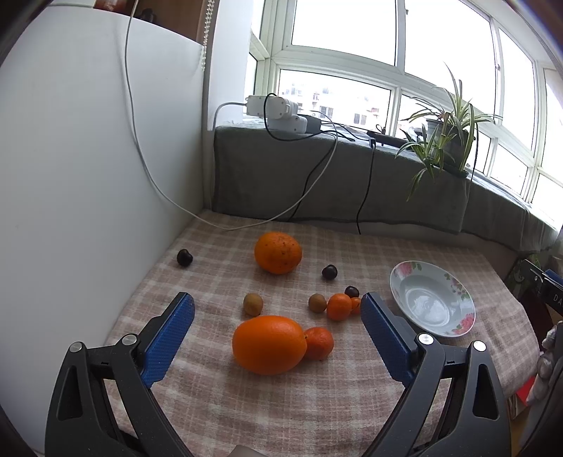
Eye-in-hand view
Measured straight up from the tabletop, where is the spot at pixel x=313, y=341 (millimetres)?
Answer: 28 mm
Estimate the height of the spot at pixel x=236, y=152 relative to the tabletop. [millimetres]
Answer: 143 mm
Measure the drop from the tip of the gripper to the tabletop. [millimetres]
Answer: 135 mm
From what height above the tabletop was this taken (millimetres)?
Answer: 233 mm
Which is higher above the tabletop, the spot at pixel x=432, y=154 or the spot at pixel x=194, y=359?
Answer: The spot at pixel x=432, y=154
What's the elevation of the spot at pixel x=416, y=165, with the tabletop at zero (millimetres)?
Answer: 182 mm
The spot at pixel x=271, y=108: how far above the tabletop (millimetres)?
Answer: 244 mm
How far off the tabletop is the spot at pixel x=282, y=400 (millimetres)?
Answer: 0 mm
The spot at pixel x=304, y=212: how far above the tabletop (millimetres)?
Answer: 25 mm
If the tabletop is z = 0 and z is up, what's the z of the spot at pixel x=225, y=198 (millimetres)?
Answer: 32 mm
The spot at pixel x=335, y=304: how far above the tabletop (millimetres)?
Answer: 26 mm
